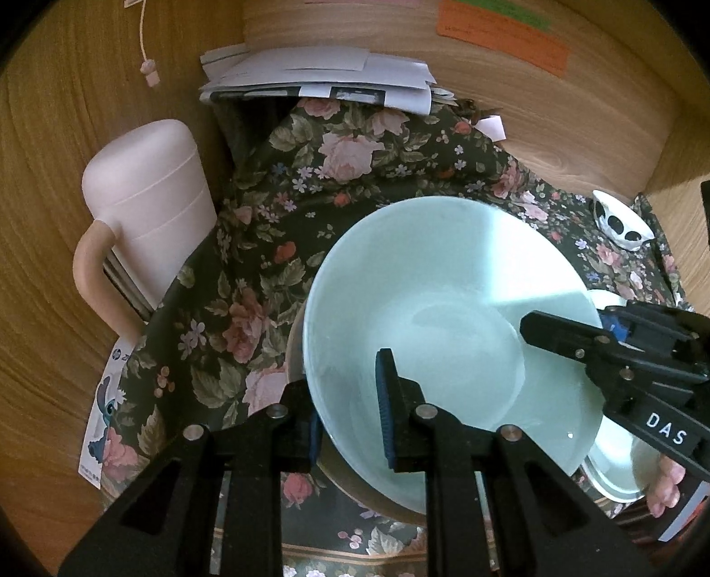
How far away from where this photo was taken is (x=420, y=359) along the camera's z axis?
135mm

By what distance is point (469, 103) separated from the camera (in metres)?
0.283

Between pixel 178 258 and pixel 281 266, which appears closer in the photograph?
pixel 178 258

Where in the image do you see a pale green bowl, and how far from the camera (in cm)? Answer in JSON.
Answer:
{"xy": [446, 313], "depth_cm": 14.7}

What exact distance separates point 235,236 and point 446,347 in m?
0.173

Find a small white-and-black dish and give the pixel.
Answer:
(620, 224)

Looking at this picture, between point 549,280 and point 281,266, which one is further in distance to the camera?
point 281,266

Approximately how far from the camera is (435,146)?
0.829ft

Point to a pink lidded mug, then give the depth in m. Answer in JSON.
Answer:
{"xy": [147, 213], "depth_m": 0.116}

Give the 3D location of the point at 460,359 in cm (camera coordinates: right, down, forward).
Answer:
(5.6, 3.8, 13.6)

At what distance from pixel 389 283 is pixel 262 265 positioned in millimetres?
138

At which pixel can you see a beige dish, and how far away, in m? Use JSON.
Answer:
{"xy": [295, 340], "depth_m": 0.126}

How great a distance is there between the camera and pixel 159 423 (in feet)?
0.381

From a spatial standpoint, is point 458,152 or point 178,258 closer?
point 178,258

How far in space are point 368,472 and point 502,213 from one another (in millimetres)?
137

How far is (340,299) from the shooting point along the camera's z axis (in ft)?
0.384

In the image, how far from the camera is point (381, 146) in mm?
244

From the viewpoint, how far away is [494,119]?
0.887 ft

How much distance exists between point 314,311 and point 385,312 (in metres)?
0.053

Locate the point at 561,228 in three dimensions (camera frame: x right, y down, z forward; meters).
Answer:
(0.288, -0.083, 0.303)

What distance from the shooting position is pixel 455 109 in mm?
291
